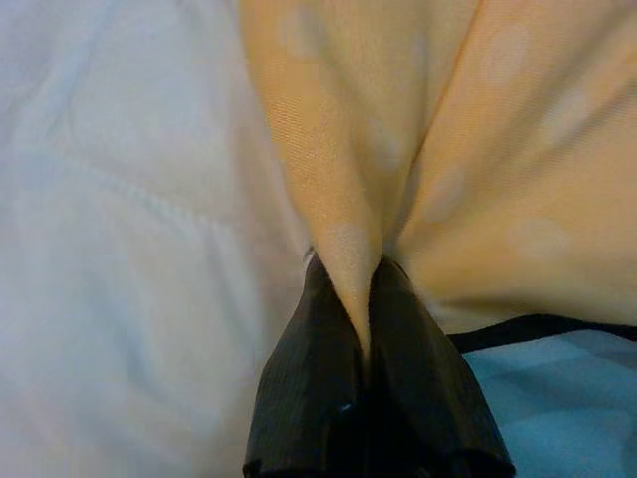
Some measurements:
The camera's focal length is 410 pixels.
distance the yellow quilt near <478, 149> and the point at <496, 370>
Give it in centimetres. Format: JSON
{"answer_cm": 4.8}

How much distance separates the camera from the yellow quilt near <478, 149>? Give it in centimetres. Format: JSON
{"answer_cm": 8.3}

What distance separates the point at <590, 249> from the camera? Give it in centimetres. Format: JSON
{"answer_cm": 8.1}

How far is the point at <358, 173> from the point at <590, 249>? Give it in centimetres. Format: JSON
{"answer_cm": 5.0}

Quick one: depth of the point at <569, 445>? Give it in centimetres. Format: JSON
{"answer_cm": 8.6}

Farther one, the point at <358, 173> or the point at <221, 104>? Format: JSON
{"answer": "point at <221, 104>"}

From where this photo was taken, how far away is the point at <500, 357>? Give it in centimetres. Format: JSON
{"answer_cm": 8.9}

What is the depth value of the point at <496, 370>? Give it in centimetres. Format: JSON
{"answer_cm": 8.9}

